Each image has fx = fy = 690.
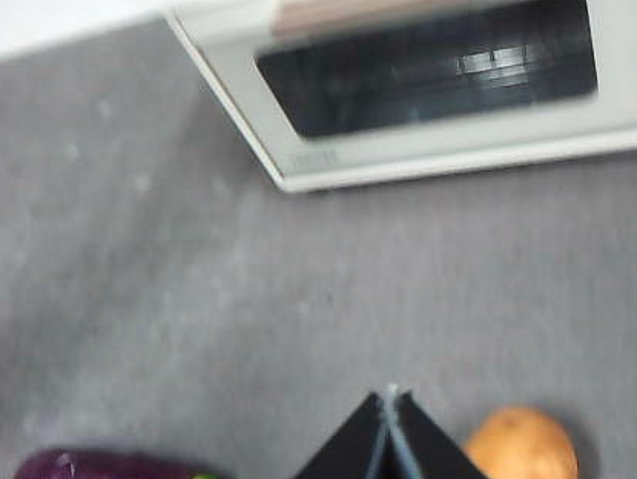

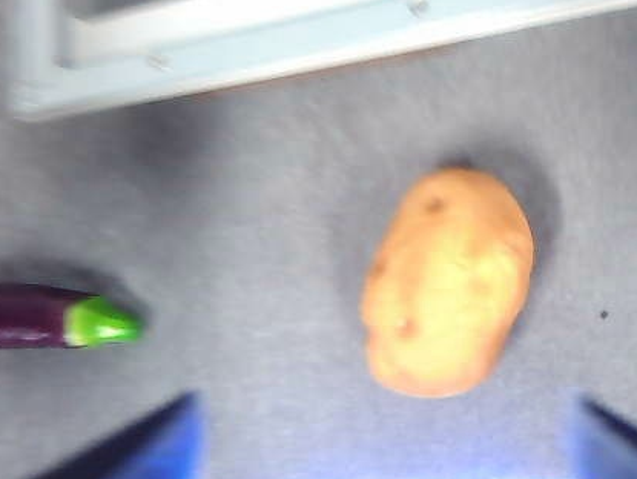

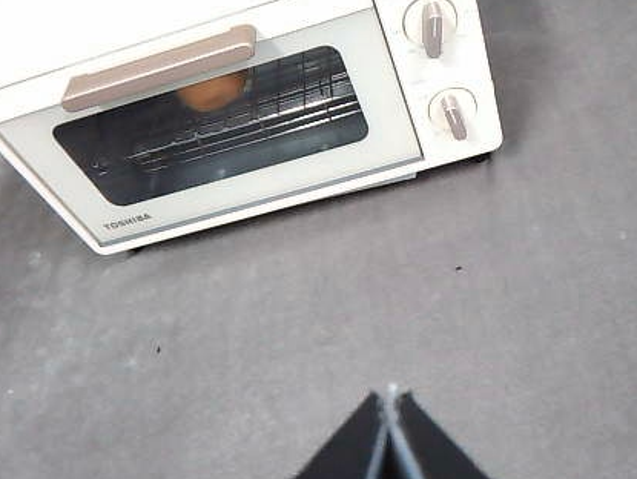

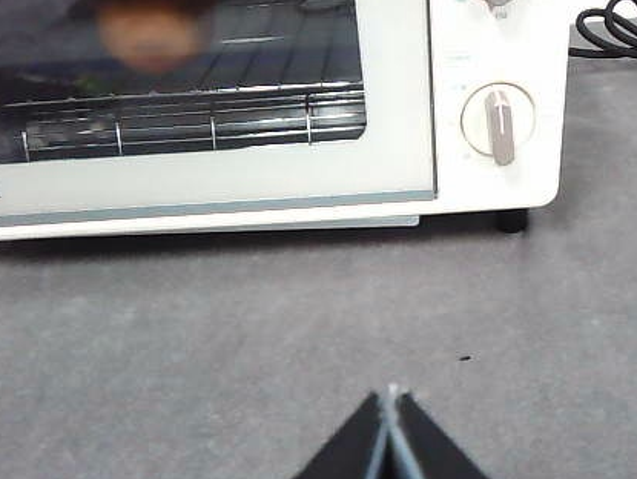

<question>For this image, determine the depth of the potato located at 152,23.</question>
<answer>33.7 centimeters.</answer>
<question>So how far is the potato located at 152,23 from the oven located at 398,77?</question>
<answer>11.6 centimeters.</answer>
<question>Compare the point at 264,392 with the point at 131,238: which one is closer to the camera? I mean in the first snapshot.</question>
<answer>The point at 264,392.</answer>
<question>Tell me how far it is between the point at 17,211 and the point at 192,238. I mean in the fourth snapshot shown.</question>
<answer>9.2 centimeters.</answer>
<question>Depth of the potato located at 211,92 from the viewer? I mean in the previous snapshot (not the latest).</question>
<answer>51.4 centimeters.</answer>
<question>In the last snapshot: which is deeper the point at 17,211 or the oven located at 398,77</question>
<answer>The point at 17,211.</answer>
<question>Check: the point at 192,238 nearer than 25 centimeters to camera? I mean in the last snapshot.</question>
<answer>Nope.</answer>
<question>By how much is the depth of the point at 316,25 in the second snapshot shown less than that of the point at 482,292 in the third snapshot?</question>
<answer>20.8 centimeters.</answer>
